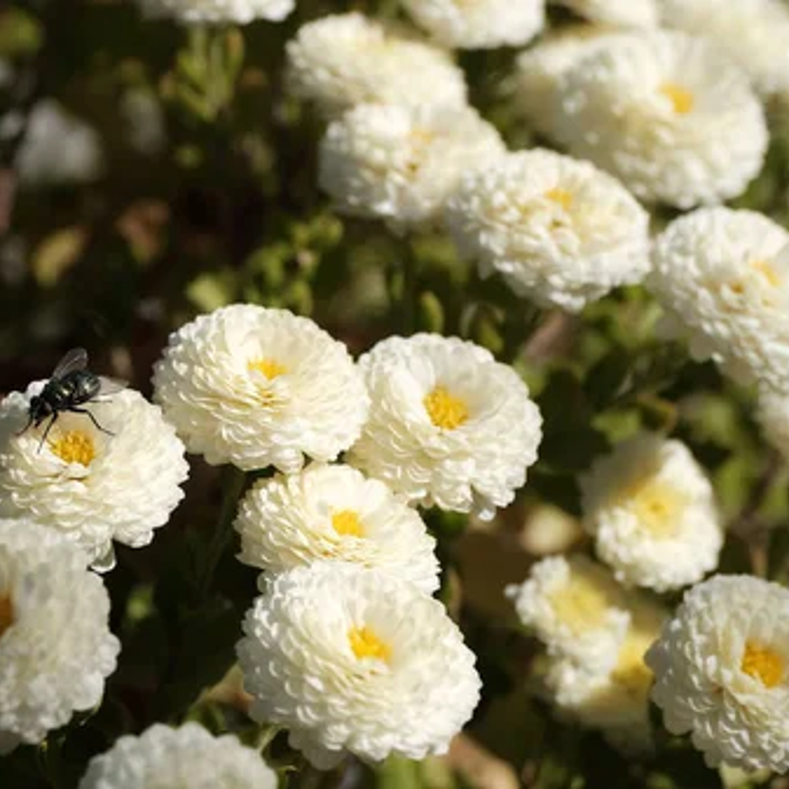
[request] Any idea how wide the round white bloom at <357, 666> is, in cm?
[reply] That'd be about 2.6 centimetres.
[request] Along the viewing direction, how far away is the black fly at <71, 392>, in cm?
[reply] Looks like 25.5 centimetres.
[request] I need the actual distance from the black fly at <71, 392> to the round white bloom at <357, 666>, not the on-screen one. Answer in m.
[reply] About 0.047 metres, straight-line.
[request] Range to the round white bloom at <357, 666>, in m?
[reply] Somewhere near 0.235 metres.
